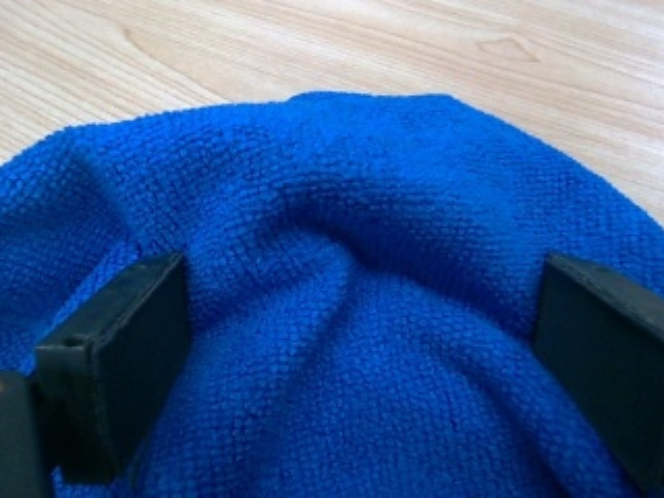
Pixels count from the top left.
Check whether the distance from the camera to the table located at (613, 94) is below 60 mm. No.
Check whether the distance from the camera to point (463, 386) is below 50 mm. No.
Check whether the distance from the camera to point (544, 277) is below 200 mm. Yes.
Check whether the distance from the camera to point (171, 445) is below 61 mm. No.
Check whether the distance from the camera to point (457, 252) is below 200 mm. Yes.
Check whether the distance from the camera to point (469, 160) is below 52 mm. No.
